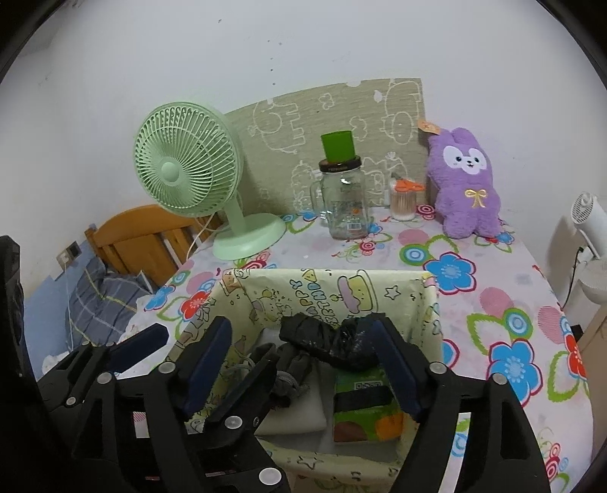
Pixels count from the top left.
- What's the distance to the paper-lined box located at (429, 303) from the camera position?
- The depth is 14.5 cm.
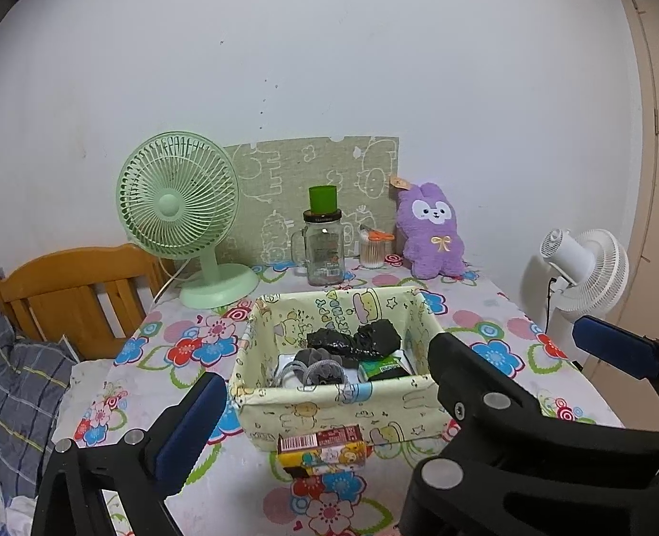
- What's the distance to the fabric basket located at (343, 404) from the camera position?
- The depth is 21.2 cm.
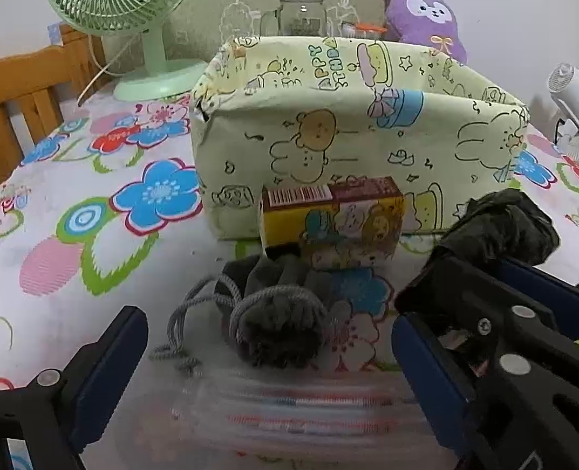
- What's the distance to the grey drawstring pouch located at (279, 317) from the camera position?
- The depth is 12.4 cm.
